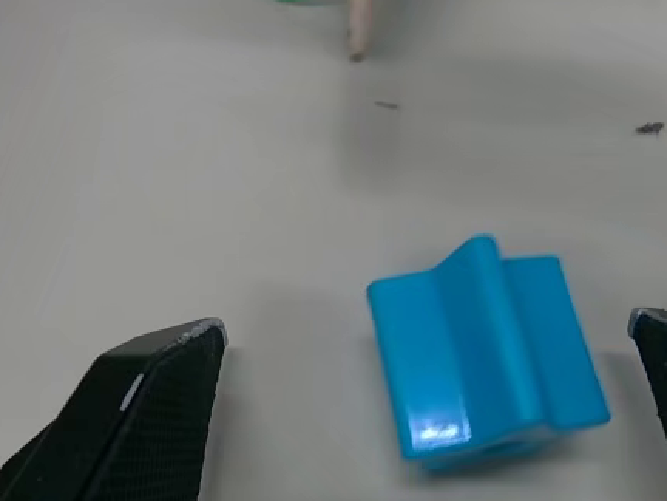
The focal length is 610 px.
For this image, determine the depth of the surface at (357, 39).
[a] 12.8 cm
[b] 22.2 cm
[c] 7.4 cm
a
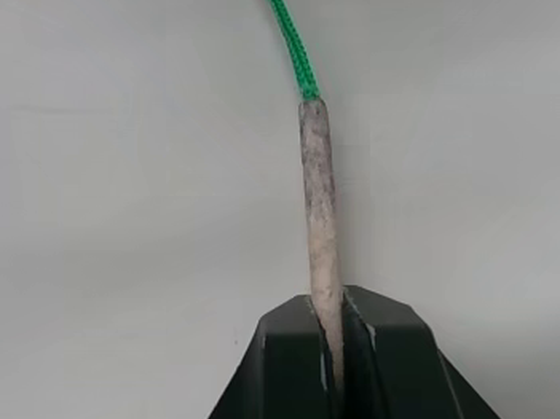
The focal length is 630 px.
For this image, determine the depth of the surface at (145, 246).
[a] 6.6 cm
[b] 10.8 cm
b
